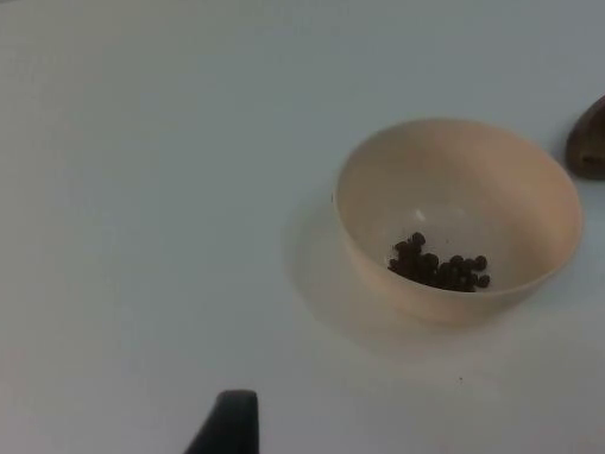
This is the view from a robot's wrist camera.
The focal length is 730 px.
### How far from the camera would you say the bowl at <460, 218> is?
about 52.0 centimetres

